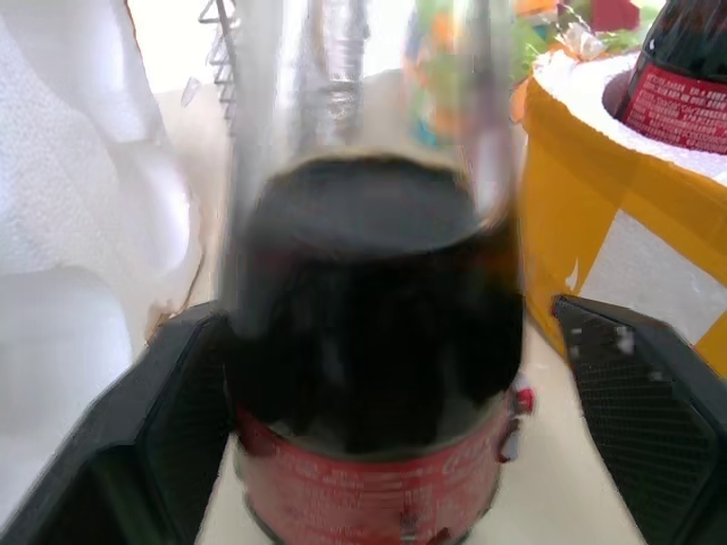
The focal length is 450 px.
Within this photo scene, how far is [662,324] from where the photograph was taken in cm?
7.4

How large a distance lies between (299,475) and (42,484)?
0.118 ft

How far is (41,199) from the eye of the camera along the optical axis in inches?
5.80

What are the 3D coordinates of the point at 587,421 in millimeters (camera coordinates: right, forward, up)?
(43, 85, -28)

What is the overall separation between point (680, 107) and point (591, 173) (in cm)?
3.1

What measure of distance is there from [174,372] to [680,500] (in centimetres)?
7.4

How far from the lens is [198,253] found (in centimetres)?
25.1

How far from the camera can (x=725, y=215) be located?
0.115 meters

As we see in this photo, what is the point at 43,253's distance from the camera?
0.485 ft

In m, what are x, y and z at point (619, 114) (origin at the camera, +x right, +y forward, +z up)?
(0.087, 0.151, 0.055)

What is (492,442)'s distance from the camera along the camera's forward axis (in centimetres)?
8.3

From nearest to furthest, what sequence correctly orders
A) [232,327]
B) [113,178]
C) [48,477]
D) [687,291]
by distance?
[48,477]
[232,327]
[687,291]
[113,178]

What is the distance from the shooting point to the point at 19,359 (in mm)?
140

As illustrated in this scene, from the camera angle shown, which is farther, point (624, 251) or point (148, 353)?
point (624, 251)

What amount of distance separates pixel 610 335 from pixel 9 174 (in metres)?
0.168

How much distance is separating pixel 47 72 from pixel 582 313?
0.186 metres

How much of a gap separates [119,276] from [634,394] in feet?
0.611

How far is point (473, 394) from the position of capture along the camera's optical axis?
0.227 feet

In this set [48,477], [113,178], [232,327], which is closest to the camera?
[48,477]

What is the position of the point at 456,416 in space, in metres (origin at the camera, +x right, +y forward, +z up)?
(0.014, 0.069, -0.022)

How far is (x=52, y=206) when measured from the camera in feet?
0.499

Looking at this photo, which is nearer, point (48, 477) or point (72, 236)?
point (48, 477)

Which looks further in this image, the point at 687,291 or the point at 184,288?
the point at 184,288
